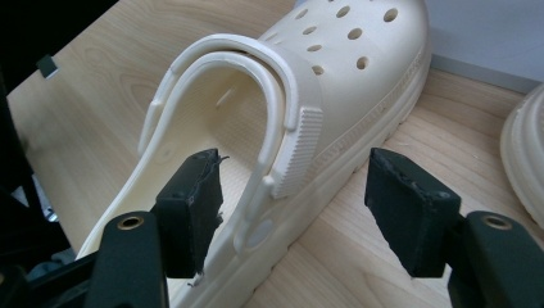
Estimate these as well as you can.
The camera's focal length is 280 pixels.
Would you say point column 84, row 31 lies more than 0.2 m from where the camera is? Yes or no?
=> yes
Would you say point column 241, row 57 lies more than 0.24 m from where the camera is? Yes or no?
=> no
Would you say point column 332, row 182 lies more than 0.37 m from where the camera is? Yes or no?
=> no
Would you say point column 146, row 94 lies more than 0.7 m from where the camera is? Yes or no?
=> no
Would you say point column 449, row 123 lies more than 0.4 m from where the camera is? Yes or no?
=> no
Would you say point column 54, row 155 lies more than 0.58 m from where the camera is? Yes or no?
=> no
